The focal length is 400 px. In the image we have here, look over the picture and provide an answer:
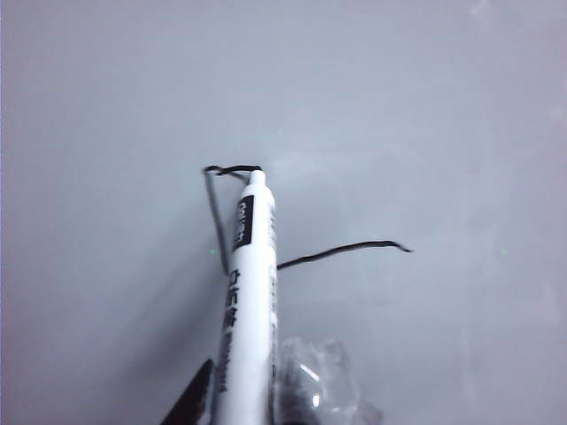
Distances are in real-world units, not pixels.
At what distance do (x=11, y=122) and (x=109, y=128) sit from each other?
0.050m

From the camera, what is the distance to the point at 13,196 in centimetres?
20.5

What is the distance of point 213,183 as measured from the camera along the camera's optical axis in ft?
0.600

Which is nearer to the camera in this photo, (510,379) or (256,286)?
(256,286)

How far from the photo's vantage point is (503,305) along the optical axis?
6.68 inches

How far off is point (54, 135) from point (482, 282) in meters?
0.204

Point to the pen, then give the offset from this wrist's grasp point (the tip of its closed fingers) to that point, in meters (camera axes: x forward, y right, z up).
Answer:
(245, 302), offset (0.021, -0.003, 0.011)

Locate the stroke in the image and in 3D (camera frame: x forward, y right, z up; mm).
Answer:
(343, 249), at (178, 24, -17)

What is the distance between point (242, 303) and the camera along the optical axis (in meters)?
0.117

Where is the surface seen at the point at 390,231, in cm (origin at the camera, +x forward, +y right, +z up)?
(17.2, 4.3, -0.9)

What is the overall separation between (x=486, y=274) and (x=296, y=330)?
0.292ft

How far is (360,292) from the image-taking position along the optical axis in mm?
182

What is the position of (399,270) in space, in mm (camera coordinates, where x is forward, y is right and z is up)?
(175, 48, -26)

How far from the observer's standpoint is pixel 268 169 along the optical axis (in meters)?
0.176

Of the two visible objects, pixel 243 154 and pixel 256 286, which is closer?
pixel 256 286

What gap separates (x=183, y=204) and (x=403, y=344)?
0.120 meters

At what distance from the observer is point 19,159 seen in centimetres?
19.9

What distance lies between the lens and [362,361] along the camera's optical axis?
194 millimetres
